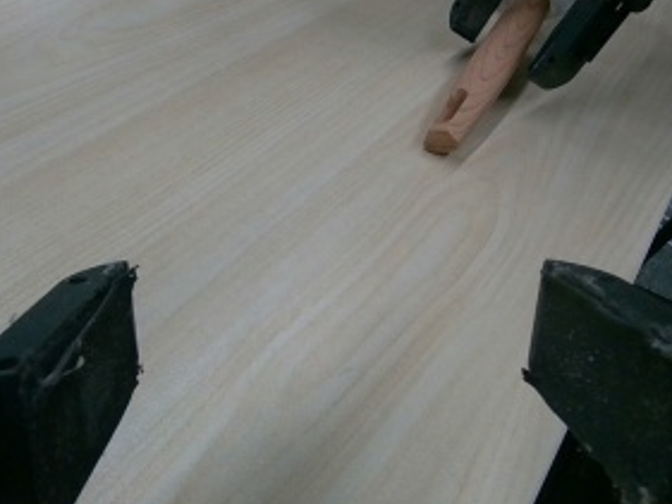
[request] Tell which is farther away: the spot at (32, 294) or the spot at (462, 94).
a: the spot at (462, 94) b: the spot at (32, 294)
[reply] a
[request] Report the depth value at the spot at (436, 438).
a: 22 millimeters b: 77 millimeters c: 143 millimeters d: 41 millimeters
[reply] c
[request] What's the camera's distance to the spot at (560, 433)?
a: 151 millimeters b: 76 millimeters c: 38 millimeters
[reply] a
